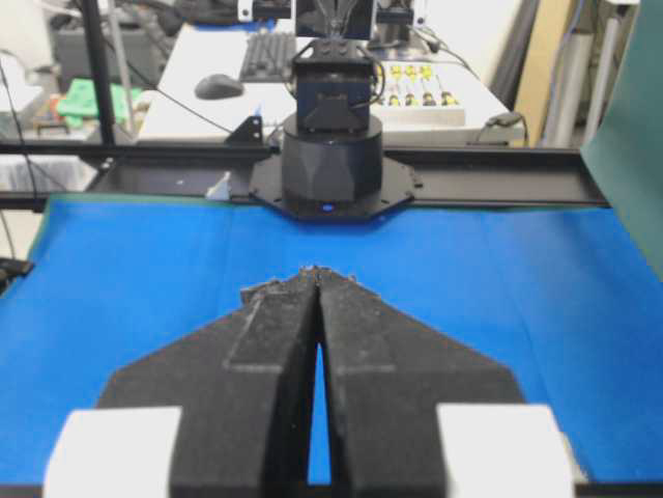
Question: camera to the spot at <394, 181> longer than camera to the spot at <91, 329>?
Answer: yep

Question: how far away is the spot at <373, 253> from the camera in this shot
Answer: approximately 74.0 centimetres

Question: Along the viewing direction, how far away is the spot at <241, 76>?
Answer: approximately 137.1 centimetres

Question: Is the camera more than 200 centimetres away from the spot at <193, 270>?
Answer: nope

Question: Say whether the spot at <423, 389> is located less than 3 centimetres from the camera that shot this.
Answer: nope

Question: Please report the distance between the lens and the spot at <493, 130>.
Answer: approximately 116.9 centimetres

